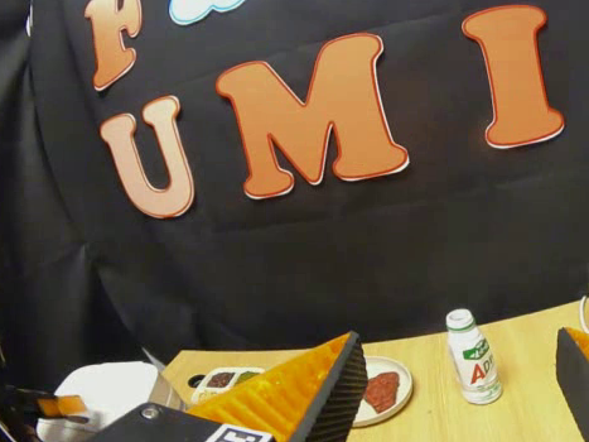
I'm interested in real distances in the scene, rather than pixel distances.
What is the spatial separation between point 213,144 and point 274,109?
0.598 feet

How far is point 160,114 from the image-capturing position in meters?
0.956

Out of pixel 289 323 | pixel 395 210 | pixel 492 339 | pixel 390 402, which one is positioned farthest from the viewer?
pixel 289 323

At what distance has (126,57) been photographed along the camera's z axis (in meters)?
0.958

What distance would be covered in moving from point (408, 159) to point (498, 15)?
1.260 ft

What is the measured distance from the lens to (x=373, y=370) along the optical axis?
2.413 ft

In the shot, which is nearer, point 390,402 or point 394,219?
point 390,402

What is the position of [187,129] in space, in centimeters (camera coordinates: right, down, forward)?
(-26.9, -22.9, 93.8)

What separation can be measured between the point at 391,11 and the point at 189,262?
0.843 m

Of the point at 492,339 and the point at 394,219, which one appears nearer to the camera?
the point at 492,339

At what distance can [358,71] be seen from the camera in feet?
2.470

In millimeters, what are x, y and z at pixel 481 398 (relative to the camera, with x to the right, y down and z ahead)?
(251, 322, 526)

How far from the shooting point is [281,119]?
0.838 m

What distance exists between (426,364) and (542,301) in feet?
1.092

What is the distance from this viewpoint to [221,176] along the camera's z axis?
94.3 cm

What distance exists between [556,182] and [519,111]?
0.188 meters

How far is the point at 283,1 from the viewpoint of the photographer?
766mm

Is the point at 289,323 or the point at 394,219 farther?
the point at 289,323

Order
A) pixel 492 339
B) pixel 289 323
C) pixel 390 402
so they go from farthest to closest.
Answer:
pixel 289 323, pixel 492 339, pixel 390 402

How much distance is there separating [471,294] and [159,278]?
0.855 m

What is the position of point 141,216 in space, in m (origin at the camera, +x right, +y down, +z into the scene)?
(-0.440, 0.003, 1.099)

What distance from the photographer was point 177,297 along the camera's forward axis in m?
1.158

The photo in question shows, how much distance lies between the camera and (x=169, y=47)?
89.8 cm
